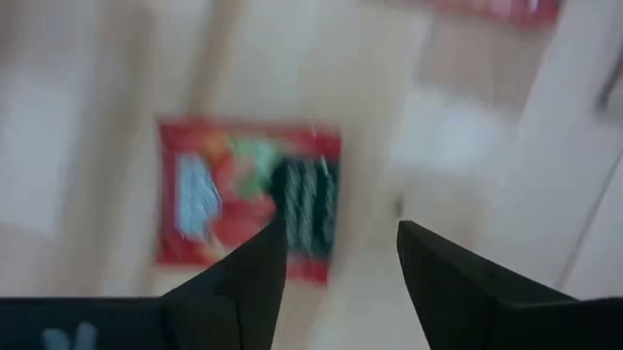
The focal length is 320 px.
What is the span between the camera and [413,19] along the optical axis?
0.392ft

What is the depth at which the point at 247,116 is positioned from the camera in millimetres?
126

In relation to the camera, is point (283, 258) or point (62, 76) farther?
point (62, 76)

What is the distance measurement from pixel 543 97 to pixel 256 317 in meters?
0.129

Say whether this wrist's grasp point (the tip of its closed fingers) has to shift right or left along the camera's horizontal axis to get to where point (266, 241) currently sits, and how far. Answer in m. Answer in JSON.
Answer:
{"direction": "left", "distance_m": 0.023}

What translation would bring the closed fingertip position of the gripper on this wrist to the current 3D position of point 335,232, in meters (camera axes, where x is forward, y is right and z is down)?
(0.021, -0.001, 0.005)

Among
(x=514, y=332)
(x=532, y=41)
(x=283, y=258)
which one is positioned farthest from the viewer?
(x=532, y=41)

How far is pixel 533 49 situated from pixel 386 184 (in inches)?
2.95

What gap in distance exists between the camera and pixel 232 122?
126 millimetres

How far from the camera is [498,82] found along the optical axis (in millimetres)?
121

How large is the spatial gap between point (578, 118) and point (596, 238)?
49mm

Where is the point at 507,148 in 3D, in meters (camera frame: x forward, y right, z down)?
(0.123, 0.077, -0.011)

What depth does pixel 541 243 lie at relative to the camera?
127 millimetres

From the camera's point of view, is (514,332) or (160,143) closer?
(514,332)

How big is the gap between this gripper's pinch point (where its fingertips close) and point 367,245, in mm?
27

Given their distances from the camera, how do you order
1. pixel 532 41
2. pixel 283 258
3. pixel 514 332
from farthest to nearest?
1. pixel 532 41
2. pixel 283 258
3. pixel 514 332

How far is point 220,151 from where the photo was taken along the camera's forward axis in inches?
4.94

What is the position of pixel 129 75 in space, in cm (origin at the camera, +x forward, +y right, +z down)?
(12.7, -7.3, -4.1)

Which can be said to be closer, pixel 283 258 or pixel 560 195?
pixel 283 258

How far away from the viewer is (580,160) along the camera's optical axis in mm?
122

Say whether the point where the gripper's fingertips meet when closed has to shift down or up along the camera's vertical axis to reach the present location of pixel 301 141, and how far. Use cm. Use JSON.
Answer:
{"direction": "up", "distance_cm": 3.2}

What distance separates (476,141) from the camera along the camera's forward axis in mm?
124

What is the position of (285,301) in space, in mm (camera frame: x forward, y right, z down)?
(135, -11, 54)

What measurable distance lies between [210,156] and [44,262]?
91 mm

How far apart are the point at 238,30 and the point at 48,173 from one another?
10.1 cm

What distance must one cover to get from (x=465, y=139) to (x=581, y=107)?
0.045m

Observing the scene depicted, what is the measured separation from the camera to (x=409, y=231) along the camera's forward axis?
96 mm
